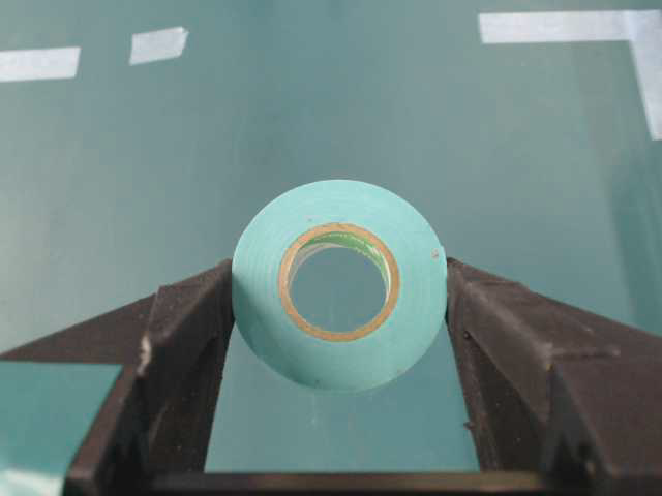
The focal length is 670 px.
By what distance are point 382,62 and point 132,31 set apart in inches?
4.83

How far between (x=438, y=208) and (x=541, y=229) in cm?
4.3

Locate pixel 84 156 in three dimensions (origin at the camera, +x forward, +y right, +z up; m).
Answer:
(0.301, -0.109, 0.045)

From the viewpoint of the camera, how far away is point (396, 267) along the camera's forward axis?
0.16 meters

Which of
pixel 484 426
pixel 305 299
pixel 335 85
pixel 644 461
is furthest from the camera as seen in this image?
pixel 335 85

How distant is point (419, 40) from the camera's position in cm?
31.8

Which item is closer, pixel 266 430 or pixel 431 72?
pixel 266 430

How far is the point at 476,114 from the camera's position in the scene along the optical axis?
0.987ft

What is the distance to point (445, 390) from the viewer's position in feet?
0.83

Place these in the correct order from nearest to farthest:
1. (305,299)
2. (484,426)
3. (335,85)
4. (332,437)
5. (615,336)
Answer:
(615,336) < (484,426) < (332,437) < (305,299) < (335,85)

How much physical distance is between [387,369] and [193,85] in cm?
20.7

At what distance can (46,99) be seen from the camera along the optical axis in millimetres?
314

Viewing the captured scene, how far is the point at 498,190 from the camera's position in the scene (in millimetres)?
286

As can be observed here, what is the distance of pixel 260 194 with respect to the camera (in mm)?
290

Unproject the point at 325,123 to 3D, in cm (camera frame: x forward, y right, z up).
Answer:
(30.2, -0.1, 6.0)

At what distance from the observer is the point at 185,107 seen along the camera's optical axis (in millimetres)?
309

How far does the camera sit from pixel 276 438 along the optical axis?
0.25 meters

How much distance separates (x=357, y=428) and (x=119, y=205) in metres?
0.14

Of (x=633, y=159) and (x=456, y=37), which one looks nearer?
(x=633, y=159)

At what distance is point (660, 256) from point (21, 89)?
0.29 metres

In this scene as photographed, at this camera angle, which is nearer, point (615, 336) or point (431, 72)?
point (615, 336)

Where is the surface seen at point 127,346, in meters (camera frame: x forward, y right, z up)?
(0.097, -0.029, -0.013)

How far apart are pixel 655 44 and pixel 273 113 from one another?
0.590 ft
